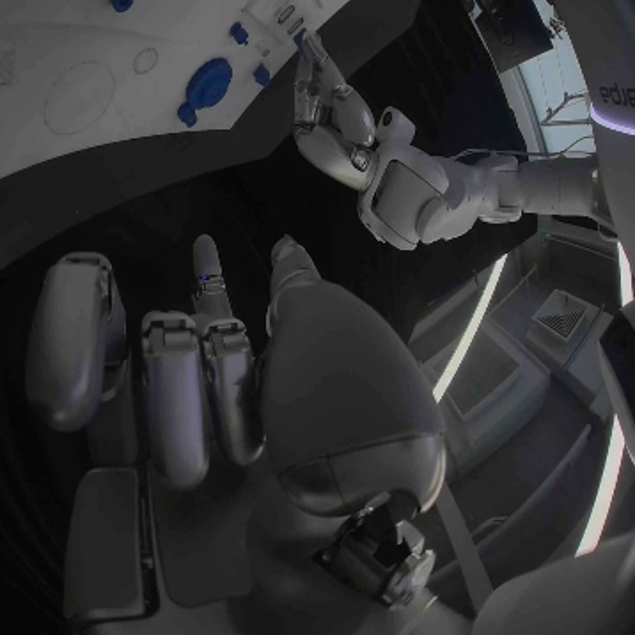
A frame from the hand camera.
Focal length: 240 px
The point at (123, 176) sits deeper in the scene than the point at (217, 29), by 7.6cm.
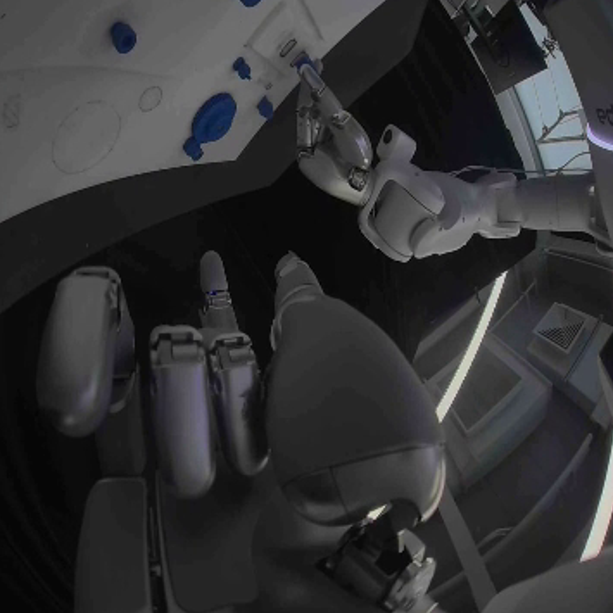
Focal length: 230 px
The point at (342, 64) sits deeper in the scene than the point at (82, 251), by 14.5cm.
